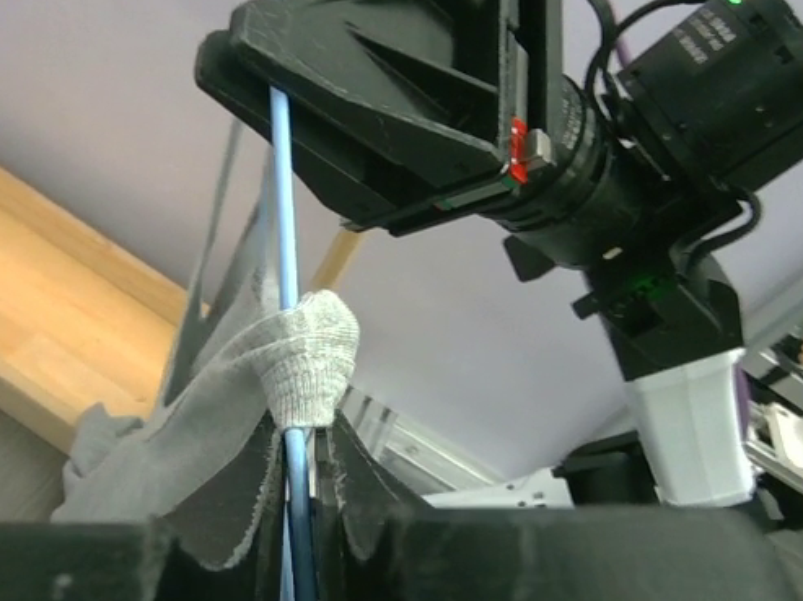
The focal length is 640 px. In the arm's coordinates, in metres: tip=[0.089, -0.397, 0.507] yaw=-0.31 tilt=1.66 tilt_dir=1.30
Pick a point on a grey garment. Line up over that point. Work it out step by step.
Grey garment: at (245, 360)
Going straight down, the gripper lands at: (306, 419)
Gap right in the picture ≈ -0.017 m
Gap up in the picture ≈ 0.007 m
Picture right, in the arm's axes = (cos(yaw), sin(yaw)) = (cos(-0.31), sin(-0.31)) = (0.952, -0.305)
Picture up, in the arm's axes = (-sin(yaw), cos(yaw)) = (0.305, 0.952)
Move = gap right * picture right + gap up * picture up = -0.017 * (0.952, -0.305) + 0.007 * (0.305, 0.952) = (-0.014, 0.012) m
Target = tip + move = (0.089, -0.397) + (-0.014, 0.012) = (0.075, -0.385) m
Length of the move = sqrt((-0.014)^2 + 0.012^2) = 0.018 m
Lined up already (within 0.02 m)? 0.018 < 0.02, so yes
